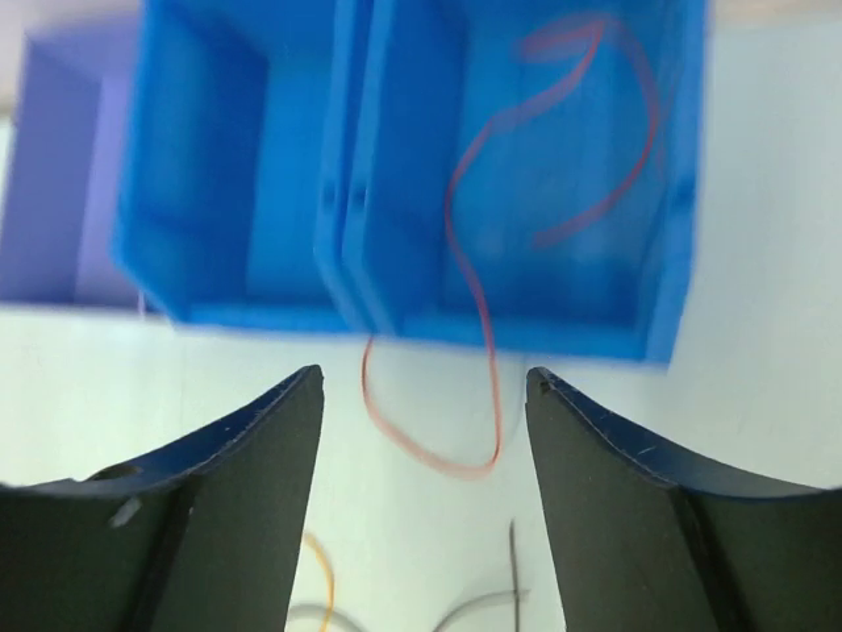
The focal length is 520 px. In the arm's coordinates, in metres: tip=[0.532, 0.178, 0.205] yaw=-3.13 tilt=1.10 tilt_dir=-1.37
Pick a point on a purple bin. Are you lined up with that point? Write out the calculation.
Purple bin: pixel (62, 187)
Where the gripper would land if lowered vertically: (529, 394)
Gap right in the picture ≈ -0.384 m
Gap up in the picture ≈ 0.181 m
Picture right, in the arm's axes = (cos(yaw), sin(yaw)) = (cos(-3.13), sin(-3.13)) = (-1.000, -0.012)
Picture up, in the arm's axes = (-sin(yaw), cos(yaw)) = (0.012, -1.000)
Move = gap right × picture right + gap up × picture up = -0.384 × (-1.000, -0.012) + 0.181 × (0.012, -1.000) = (0.386, -0.176) m
Target = tip + move = (0.532, 0.178) + (0.386, -0.176) = (0.918, 0.002) m
Length of the move = √(0.386² + (-0.176)²) = 0.424 m
Lined up (within 0.02 m)? 0.424 ≥ 0.02, so no
